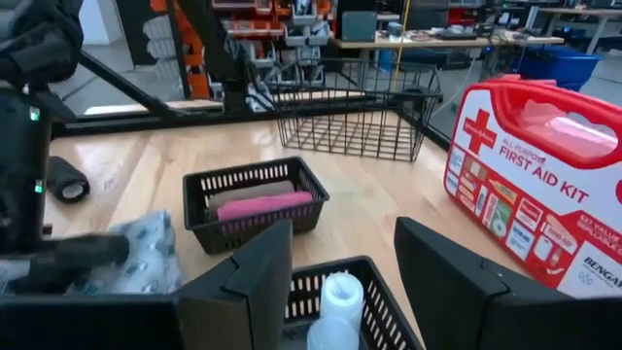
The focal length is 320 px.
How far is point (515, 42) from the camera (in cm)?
243.2
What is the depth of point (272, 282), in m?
0.075
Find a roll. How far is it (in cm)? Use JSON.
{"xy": [342, 287], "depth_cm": 23.7}
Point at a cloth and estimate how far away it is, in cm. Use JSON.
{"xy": [243, 208], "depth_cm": 35.0}
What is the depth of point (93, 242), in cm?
26.6
